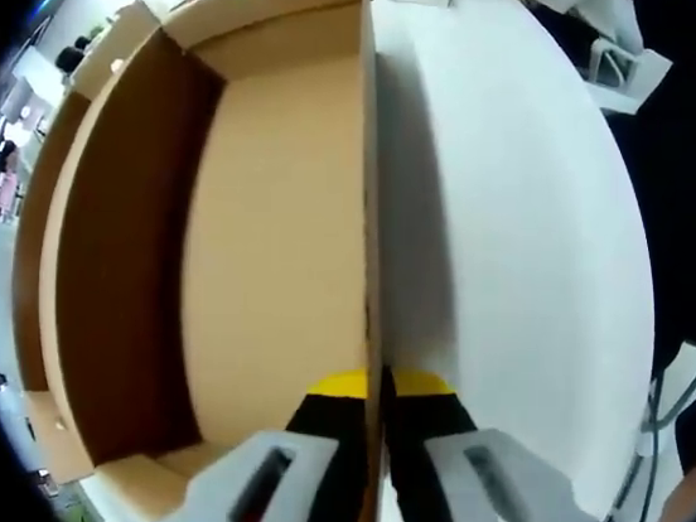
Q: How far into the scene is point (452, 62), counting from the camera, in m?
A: 0.15
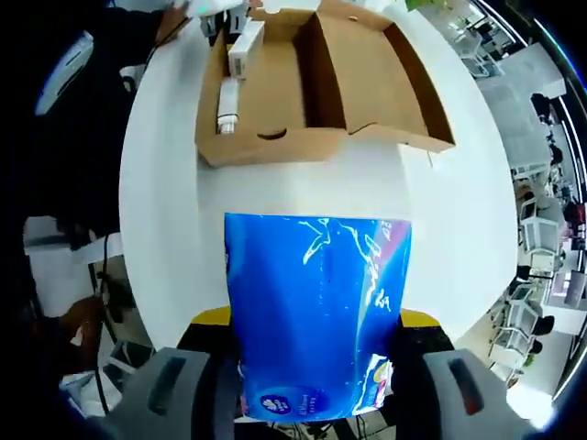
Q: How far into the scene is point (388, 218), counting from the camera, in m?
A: 0.29
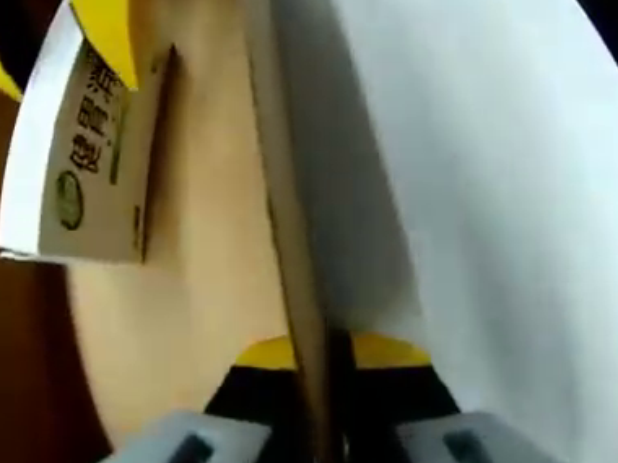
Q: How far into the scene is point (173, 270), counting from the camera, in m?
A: 0.14
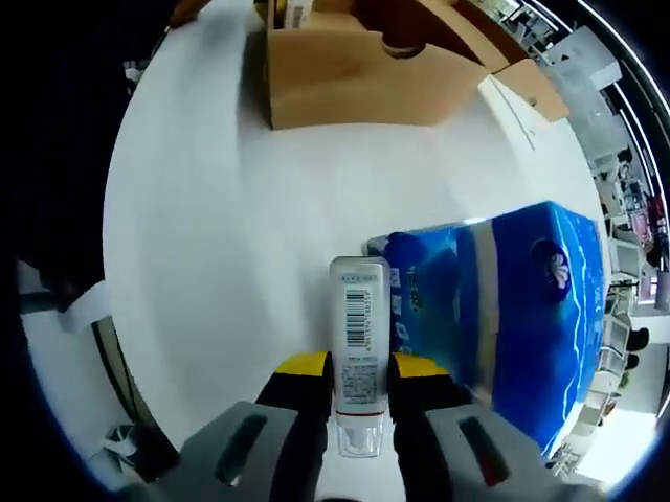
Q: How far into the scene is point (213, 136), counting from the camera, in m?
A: 0.14
